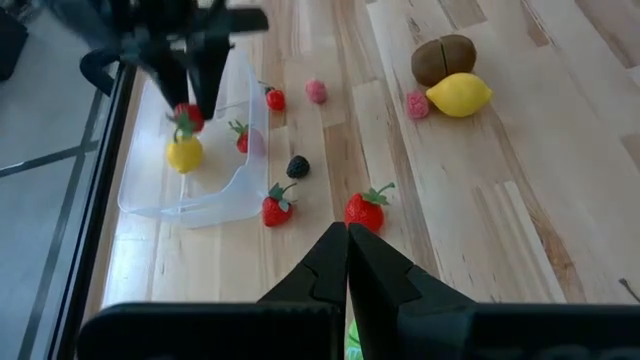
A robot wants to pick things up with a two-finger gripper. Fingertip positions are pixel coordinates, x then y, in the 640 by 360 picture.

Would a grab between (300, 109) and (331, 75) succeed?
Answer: Yes

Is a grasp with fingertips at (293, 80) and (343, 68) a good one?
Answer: No

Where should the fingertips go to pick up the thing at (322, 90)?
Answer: [[300, 87], [334, 98]]

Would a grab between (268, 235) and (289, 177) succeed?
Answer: No

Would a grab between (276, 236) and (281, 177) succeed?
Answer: Yes

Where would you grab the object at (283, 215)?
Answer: [[257, 208], [300, 202]]

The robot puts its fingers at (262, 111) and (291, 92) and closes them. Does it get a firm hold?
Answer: Yes

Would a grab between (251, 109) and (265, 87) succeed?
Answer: No

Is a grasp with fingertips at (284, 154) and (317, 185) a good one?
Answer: Yes

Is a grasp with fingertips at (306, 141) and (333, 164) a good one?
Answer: No

